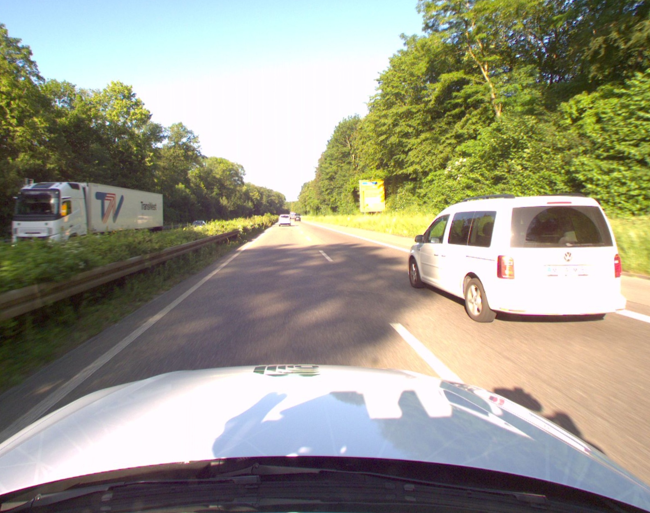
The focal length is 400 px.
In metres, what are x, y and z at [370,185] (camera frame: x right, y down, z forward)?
(5.62, -9.17, 51.85)

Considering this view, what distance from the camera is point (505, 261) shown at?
5.31 m

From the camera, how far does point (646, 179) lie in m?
14.0

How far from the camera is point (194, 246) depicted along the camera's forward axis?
1308cm

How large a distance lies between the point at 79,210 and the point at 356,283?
1821 centimetres

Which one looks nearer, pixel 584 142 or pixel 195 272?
pixel 195 272

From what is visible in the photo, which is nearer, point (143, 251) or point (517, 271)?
point (517, 271)

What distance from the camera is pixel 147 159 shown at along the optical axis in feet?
162

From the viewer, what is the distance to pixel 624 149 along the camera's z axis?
1472cm

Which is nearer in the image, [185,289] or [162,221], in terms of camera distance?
[185,289]

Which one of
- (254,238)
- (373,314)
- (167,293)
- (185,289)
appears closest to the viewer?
(373,314)

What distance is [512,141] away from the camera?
837 inches

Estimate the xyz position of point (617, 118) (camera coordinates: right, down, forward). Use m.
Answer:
(10.57, -5.07, 15.45)

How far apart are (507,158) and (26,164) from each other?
111 ft

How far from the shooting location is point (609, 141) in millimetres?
15496

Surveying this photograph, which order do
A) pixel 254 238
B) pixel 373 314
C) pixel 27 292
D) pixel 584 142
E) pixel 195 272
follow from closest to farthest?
pixel 27 292 < pixel 373 314 < pixel 195 272 < pixel 584 142 < pixel 254 238

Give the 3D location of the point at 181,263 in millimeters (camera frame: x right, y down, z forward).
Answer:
(-4011, 207, 10776)

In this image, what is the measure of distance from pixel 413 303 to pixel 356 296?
3.66 feet

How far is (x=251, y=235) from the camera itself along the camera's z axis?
99.3ft

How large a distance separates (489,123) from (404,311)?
95.1 ft

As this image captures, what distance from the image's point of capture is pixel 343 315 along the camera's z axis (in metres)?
6.37

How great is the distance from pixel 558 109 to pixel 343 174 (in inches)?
2324

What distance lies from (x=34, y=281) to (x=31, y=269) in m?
0.16
